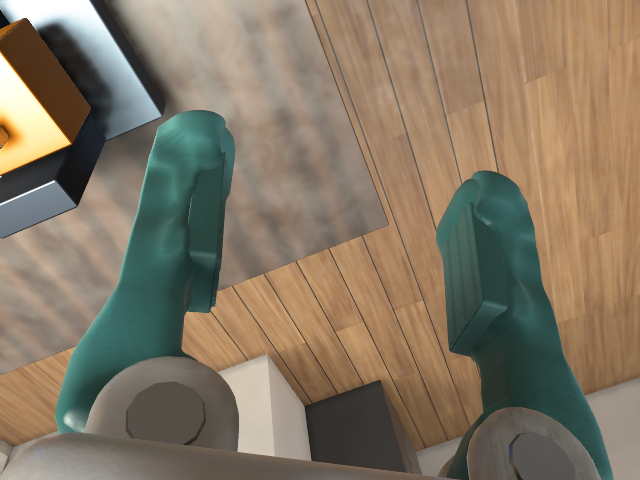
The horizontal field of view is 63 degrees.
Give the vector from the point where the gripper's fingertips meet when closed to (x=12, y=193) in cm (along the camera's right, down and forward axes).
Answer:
(-20.5, -1.7, 21.6)

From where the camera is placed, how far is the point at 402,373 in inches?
94.78

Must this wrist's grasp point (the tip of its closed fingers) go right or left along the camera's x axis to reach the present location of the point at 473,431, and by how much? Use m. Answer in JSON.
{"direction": "right", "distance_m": 0.018}

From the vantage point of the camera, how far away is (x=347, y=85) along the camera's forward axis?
5.076 ft

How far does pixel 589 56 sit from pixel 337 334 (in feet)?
4.44

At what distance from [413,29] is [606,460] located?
154.9cm

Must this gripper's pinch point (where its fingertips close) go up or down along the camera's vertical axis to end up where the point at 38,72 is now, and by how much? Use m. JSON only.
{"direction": "up", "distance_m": 0.093}

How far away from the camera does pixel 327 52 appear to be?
148.1 centimetres

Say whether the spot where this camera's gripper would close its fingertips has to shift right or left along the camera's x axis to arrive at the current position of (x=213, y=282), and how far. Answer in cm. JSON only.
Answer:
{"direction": "left", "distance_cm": 2.4}

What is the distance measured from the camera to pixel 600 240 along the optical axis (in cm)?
207.0

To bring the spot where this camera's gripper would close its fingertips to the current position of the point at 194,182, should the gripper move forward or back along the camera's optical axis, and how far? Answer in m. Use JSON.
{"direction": "back", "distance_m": 0.025}

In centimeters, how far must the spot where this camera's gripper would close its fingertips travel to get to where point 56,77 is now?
30.6

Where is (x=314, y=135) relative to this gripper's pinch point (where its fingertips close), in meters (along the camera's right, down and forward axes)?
(-0.010, -0.083, 0.356)

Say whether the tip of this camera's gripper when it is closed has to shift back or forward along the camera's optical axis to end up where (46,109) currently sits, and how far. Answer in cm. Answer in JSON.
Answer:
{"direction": "forward", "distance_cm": 20.0}

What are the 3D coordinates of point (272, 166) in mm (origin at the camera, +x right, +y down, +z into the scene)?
(-45, -69, 492)

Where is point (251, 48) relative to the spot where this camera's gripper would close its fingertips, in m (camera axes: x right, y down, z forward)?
(-0.061, -0.143, 0.302)

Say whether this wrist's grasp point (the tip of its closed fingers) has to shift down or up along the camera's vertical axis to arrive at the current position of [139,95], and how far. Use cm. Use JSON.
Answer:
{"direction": "up", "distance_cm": 10.0}

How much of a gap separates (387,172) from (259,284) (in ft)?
2.10

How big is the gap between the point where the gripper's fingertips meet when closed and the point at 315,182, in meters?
0.39

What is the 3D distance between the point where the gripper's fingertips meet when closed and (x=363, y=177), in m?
0.40
